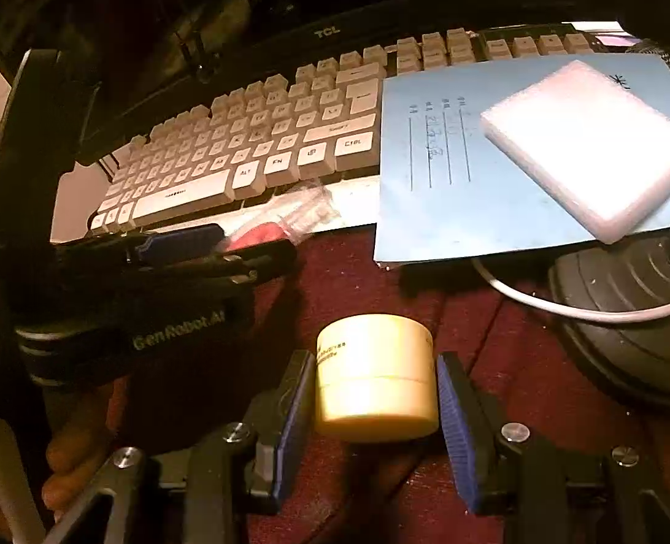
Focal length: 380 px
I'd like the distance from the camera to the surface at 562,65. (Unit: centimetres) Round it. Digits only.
15
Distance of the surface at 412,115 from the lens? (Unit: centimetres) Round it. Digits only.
18
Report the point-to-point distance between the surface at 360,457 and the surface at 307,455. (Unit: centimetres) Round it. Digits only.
2
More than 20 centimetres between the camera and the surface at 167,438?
no
